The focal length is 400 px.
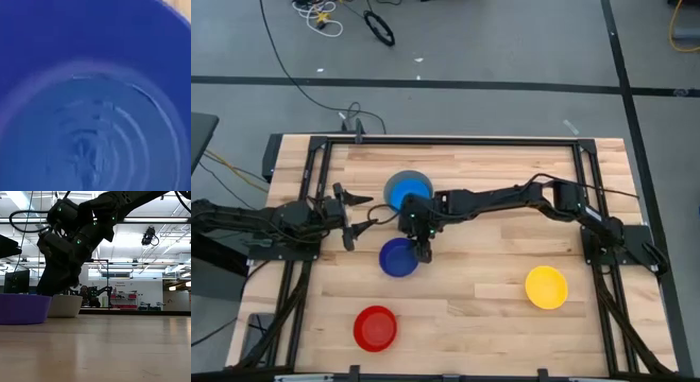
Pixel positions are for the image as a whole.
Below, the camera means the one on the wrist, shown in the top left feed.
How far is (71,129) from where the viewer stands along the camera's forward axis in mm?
167

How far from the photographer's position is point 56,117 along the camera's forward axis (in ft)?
0.56

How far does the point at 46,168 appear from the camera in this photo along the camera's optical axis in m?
0.17

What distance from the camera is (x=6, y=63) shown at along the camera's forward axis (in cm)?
16.1

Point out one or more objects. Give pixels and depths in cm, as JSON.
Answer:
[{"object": "dark blue bowl", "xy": [51, 146], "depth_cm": 16.7}]

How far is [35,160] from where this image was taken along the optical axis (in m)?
0.17

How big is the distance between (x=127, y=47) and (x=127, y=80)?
1.4 centimetres

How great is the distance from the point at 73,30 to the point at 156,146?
0.181ft

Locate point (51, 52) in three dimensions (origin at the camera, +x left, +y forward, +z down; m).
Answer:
(0.017, 0.164, -0.016)

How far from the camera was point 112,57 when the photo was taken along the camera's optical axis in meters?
0.16

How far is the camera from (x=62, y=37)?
0.527ft

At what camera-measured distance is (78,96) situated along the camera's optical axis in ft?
0.55

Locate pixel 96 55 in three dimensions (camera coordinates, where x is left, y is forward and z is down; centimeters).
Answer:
(-0.1, 16.3, -1.6)
